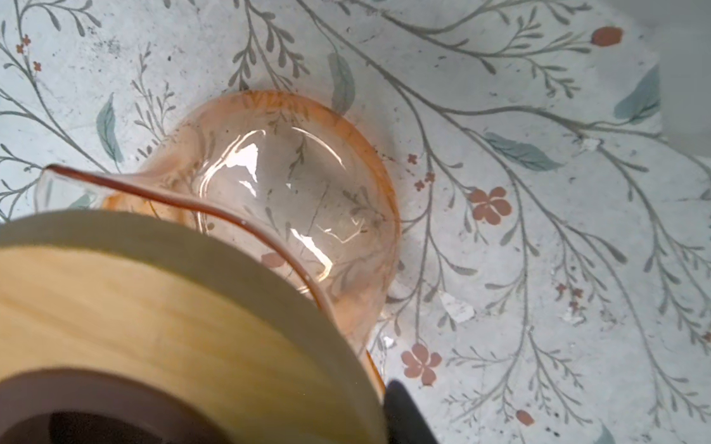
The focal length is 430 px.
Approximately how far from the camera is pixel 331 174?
0.172 m

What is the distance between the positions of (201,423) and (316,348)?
0.069 feet

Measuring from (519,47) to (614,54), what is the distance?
0.031 metres

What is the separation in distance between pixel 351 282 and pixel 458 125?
0.075 m

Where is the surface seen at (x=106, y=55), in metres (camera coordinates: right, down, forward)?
(-0.106, -0.066, 0.163)

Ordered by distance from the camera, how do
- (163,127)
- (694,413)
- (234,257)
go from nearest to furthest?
(234,257) → (163,127) → (694,413)

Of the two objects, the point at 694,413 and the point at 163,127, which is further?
the point at 694,413

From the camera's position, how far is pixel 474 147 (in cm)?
16.6

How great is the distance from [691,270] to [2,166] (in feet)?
0.971

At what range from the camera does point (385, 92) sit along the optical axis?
16.1 centimetres

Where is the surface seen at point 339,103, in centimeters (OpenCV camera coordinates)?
(-0.7, -4.4, 16.3)

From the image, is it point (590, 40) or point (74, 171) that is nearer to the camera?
point (590, 40)

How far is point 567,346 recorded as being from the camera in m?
0.193

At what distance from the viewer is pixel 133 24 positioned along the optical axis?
0.158 meters

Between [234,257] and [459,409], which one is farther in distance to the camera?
[459,409]

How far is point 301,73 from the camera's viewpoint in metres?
0.160

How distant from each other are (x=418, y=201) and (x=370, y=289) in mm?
41

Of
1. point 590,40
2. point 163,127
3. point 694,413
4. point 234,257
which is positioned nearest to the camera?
point 234,257

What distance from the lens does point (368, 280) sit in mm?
188

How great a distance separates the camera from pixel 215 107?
0.550 ft

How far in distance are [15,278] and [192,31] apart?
12.8 cm

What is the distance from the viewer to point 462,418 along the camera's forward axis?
0.690 ft

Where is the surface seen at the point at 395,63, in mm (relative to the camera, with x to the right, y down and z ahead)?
(14, -56, 157)
